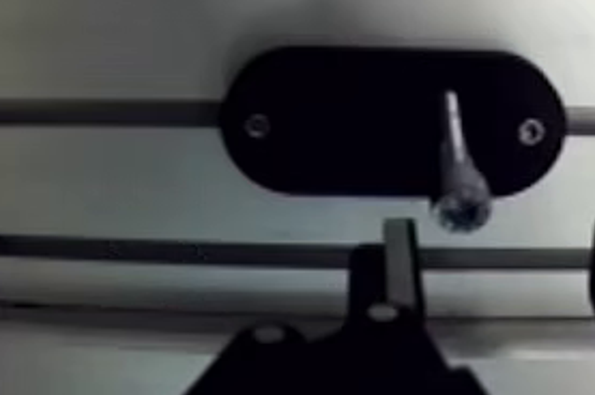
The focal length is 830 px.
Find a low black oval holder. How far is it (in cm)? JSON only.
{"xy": [336, 110], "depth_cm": 23.8}
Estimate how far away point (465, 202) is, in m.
0.203
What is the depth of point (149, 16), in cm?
24.2
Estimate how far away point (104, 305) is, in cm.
28.3
